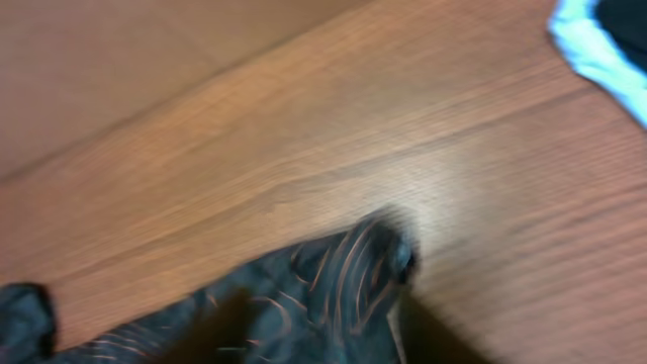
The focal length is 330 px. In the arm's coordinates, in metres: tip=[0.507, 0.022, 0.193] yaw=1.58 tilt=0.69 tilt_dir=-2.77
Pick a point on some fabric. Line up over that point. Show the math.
Fabric: at (593, 55)
Spot straight below the gripper: (385, 268)
Gap right in the image ≈ 0.171 m
Gap up in the image ≈ 0.168 m
Image right, in the arm's axes = (cos(yaw), sin(yaw)) = (cos(1.58), sin(1.58)) = (-0.009, 1.000)
Image up, in the arm's axes = (-sin(yaw), cos(yaw)) = (-1.000, -0.009)
Move = gap right × image right + gap up × image up = 0.171 × (-0.009, 1.000) + 0.168 × (-1.000, -0.009) = (-0.170, 0.169) m
Target = tip + move = (0.507, 0.022) + (-0.170, 0.169) = (0.337, 0.191) m
Distance to move = √((-0.170)² + 0.169²) = 0.240 m
Lined up before moving (within 0.02 m)? 0.240 ≥ 0.02, so no
